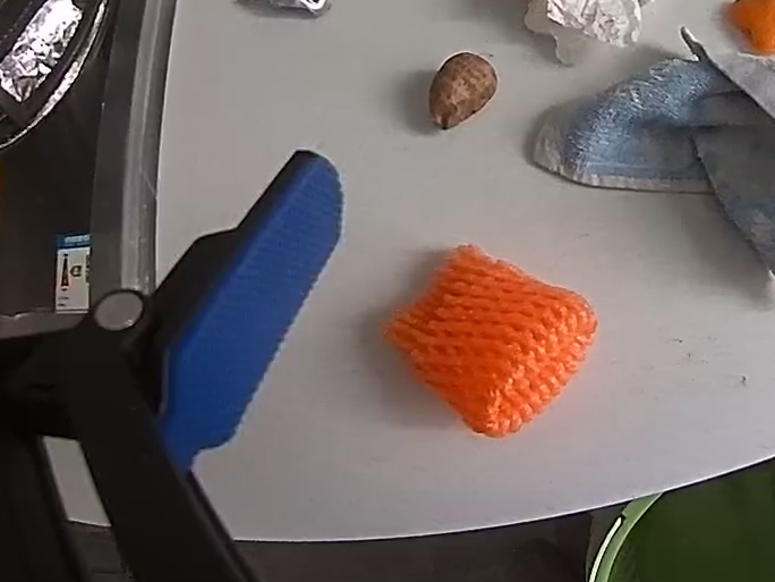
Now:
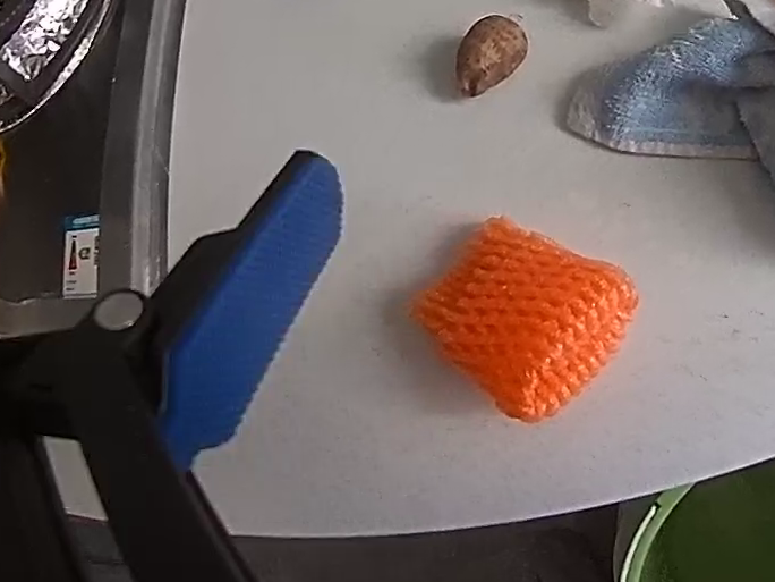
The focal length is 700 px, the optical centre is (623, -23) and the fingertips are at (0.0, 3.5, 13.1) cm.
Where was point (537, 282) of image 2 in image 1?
[501, 308]
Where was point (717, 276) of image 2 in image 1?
[672, 303]
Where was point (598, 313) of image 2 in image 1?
[558, 337]
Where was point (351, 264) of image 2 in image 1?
[330, 288]
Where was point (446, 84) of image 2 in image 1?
[420, 118]
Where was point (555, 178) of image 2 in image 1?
[521, 209]
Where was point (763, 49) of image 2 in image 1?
[718, 90]
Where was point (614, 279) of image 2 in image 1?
[574, 306]
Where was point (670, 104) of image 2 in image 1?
[630, 141]
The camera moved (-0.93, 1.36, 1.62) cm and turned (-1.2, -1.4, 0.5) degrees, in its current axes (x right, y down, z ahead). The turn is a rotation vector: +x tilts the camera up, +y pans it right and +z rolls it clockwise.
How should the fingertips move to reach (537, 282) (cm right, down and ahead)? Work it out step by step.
Match in image 1: (501, 308)
Lens distortion: too large to triangulate
Estimated depth: about 24.2 cm
Right of the camera: about -3.2 cm
Down from the camera: about 11.4 cm
Offset = (right, down, depth) - fingertips = (-3.2, 11.4, 24.2) - (0.0, 3.5, 13.1) = (-3.2, 7.9, 11.1) cm
Would the fingertips close on that exact spot? no
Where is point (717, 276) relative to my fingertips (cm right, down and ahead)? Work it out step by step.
Match in image 1: (672, 303)
Lens distortion: too large to triangulate
Estimated depth: about 27.5 cm
Right of the camera: about 4.0 cm
Down from the camera: about 12.6 cm
Offset = (right, down, depth) - fingertips = (4.0, 12.6, 27.5) - (0.0, 3.5, 13.1) = (4.0, 9.1, 14.4) cm
Would the fingertips close on that exact spot? no
